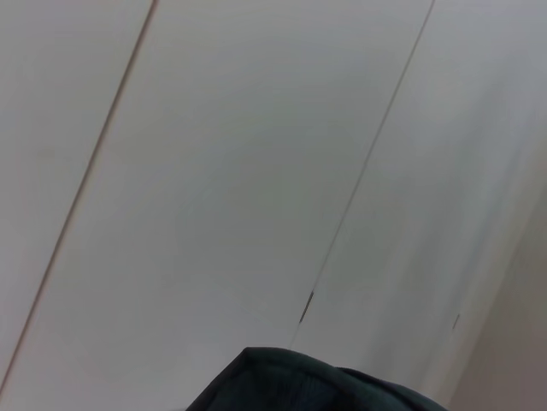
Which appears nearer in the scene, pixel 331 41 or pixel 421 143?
pixel 331 41

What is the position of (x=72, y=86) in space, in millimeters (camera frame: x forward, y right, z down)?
(332, -124, -77)

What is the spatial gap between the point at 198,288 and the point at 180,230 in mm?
73

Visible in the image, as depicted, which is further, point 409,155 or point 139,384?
point 409,155

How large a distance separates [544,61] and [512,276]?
2.346ft

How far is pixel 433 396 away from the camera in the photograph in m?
1.378

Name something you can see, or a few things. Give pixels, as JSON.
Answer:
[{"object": "bag", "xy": [316, 387]}]

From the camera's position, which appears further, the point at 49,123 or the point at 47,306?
the point at 47,306

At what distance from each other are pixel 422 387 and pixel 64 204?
3.676 feet

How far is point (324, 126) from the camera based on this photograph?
22.15 inches

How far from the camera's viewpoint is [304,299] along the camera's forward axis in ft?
2.165

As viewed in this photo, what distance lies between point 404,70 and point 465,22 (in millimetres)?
167

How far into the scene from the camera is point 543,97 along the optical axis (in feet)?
3.931

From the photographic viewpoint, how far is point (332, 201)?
24.79 inches

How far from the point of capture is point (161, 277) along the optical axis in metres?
0.449

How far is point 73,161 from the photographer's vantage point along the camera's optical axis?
0.349m

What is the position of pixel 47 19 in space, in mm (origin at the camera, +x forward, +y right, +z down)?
(306, -128, -110)

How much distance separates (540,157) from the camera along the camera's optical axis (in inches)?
54.58
